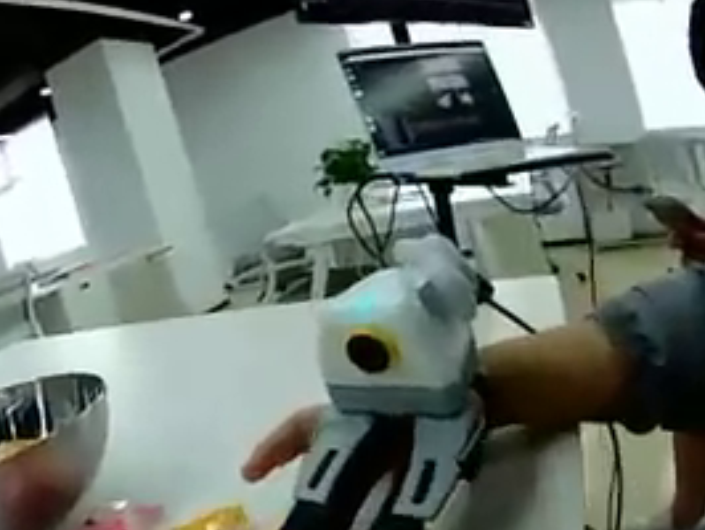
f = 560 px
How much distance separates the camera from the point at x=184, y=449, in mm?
446

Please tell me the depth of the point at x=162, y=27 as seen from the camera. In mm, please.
4658

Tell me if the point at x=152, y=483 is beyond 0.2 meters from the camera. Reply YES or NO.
YES

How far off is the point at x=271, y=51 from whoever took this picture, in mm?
5091

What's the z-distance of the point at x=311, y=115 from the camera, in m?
5.102

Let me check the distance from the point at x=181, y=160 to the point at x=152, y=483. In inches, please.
183.5

